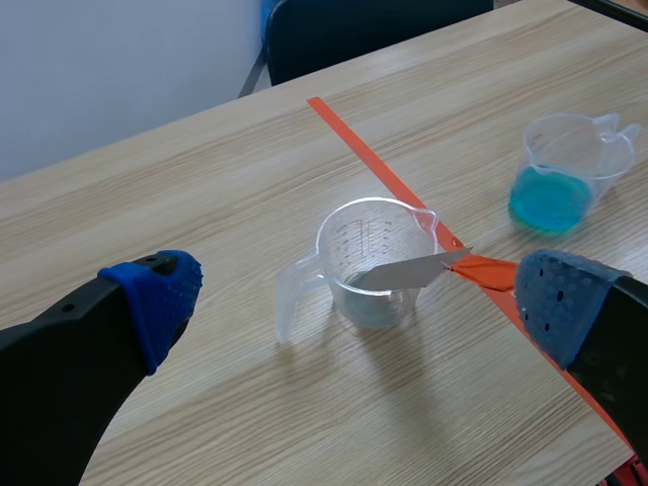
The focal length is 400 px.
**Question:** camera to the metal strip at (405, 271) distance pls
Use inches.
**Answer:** Roughly 10.9 in

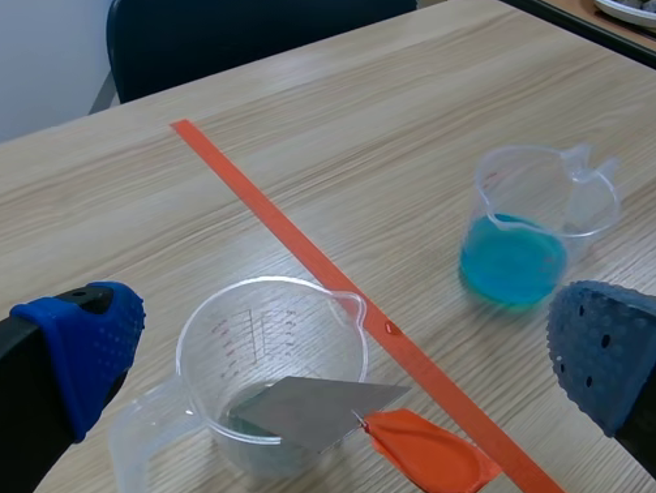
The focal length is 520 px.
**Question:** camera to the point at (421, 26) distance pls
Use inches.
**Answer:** Roughly 28.0 in

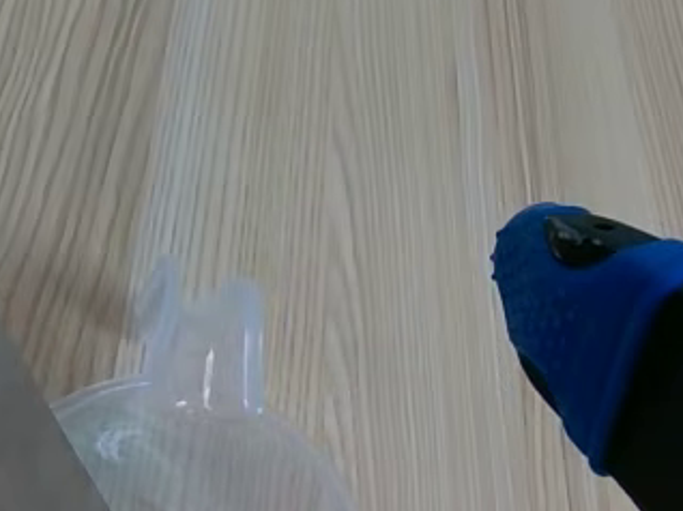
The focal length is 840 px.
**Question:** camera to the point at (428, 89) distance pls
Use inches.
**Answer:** Roughly 15.7 in

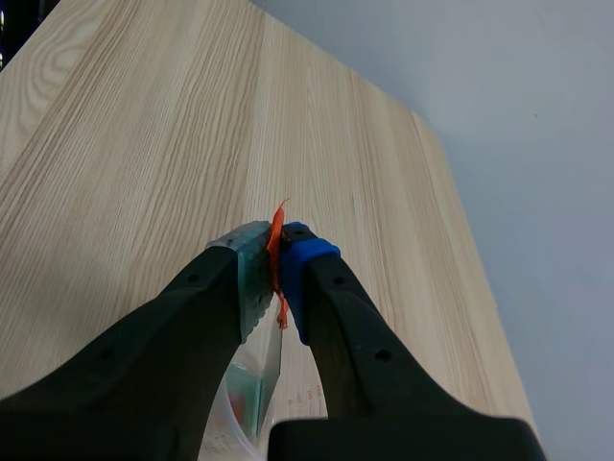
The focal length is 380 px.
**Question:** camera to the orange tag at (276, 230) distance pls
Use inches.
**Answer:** Roughly 4.9 in

